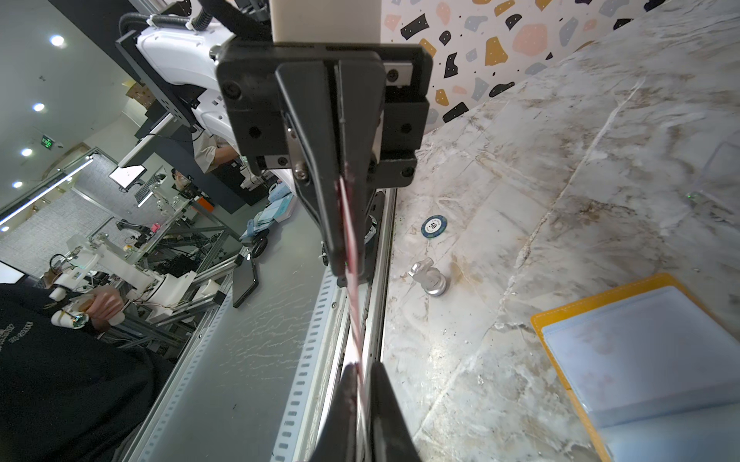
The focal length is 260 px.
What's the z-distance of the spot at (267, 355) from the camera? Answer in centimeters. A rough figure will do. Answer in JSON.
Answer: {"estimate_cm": 44}
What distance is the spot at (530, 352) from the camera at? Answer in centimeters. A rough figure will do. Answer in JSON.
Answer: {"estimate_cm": 23}
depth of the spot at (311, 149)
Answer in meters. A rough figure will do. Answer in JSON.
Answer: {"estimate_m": 0.09}
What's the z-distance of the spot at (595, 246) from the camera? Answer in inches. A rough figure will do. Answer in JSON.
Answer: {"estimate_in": 10}
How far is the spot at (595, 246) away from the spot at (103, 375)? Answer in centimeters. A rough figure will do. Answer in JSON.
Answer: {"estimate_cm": 113}
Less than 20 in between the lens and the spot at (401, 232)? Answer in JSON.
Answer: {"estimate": true}
